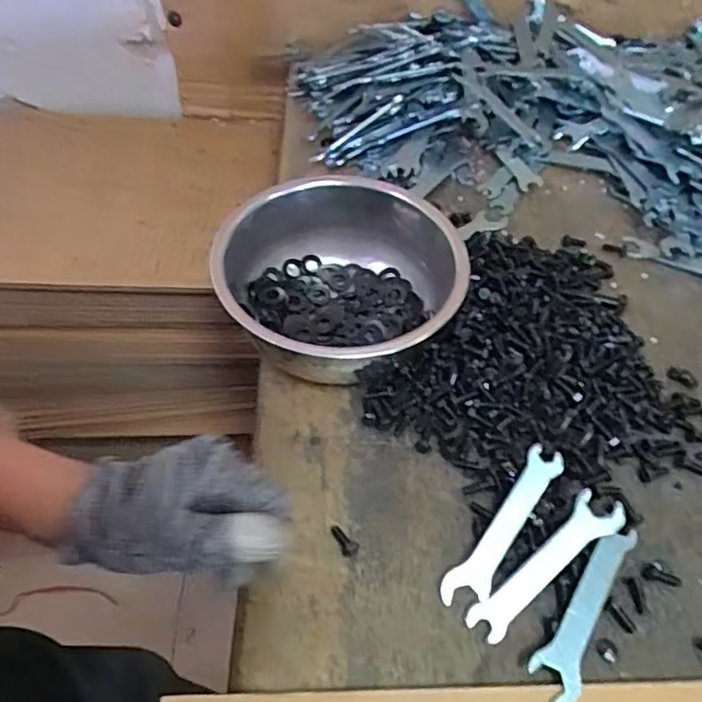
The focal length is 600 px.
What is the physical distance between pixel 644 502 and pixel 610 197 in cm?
33.0

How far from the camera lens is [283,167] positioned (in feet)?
1.980

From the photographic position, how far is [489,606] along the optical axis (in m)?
0.344

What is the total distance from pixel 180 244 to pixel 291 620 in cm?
45.8

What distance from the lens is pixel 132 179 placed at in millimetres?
744

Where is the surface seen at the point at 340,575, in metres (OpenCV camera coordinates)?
(-0.006, 0.132, 0.357)

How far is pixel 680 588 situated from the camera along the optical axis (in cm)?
35.7

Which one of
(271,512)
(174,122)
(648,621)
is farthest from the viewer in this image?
(174,122)

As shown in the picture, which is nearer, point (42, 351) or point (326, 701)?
point (326, 701)

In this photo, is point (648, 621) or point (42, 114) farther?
point (42, 114)

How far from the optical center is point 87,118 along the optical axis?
75.4 cm

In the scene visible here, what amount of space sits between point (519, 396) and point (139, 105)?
0.634 meters

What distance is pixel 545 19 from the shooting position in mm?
706

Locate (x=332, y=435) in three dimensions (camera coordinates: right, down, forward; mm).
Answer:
(-12, 57, 411)

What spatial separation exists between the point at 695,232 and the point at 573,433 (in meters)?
0.260

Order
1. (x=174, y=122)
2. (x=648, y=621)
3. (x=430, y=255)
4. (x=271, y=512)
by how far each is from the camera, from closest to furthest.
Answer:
(x=271, y=512), (x=648, y=621), (x=430, y=255), (x=174, y=122)

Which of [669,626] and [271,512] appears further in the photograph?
[669,626]

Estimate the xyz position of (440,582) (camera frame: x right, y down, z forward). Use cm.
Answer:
(5.2, 13.5, 35.2)

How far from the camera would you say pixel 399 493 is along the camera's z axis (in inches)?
15.10

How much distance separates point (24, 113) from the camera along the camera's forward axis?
783 millimetres

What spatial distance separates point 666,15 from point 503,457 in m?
0.703

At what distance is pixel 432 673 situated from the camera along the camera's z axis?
0.324 metres

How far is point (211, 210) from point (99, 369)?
23.0cm
